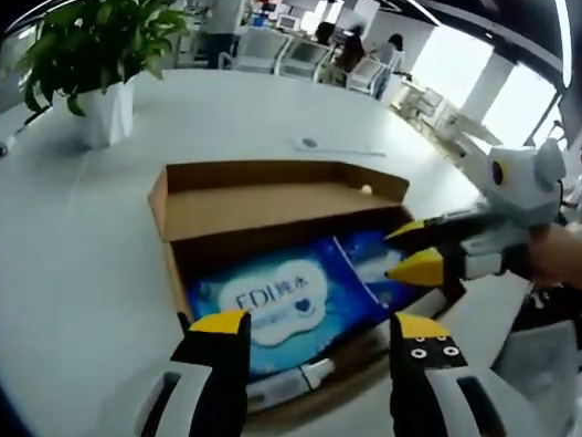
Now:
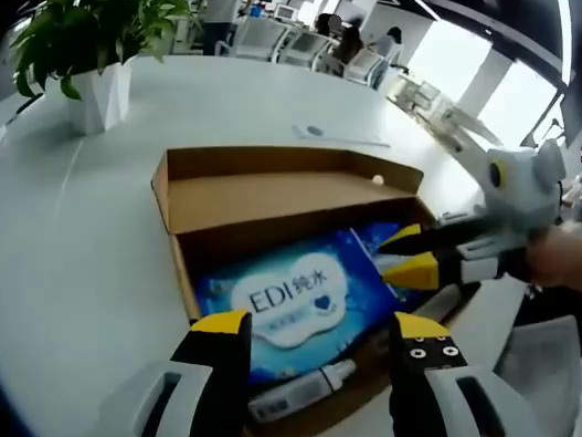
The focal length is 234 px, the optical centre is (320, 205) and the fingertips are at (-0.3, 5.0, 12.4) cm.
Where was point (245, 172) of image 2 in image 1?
[239, 184]
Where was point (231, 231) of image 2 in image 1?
[221, 239]
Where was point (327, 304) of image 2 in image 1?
[307, 307]
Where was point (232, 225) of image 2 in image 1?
[223, 233]
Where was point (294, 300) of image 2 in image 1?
[276, 302]
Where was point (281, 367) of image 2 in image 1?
[261, 364]
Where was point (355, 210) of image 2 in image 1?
[337, 220]
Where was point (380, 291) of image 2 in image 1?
[361, 296]
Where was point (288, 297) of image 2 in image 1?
[270, 300]
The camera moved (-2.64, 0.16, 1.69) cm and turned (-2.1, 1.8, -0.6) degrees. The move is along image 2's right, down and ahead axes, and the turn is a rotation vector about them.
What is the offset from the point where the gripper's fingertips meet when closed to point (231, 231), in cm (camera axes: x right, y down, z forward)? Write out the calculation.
In image 1: (221, 239)
Lens distortion: too large to triangulate
Depth by eye ≈ 17.0 cm
Right of the camera ≈ -6.9 cm
Down from the camera ≈ 2.0 cm
Offset = (right, down, depth) - fingertips = (-6.9, 2.0, 17.0) - (-0.3, 5.0, 12.4) = (-6.6, -3.0, 4.6) cm
Is that point where the fingertips would close? no
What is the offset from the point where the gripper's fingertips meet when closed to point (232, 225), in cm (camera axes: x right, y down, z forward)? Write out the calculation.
In image 1: (223, 233)
Lens distortion: too large to triangulate
Depth by eye ≈ 16.6 cm
Right of the camera ≈ -6.6 cm
Down from the camera ≈ 1.4 cm
Offset = (right, down, depth) - fingertips = (-6.6, 1.4, 16.6) - (-0.3, 5.0, 12.4) = (-6.3, -3.6, 4.2) cm
Is that point where the fingertips would close? no
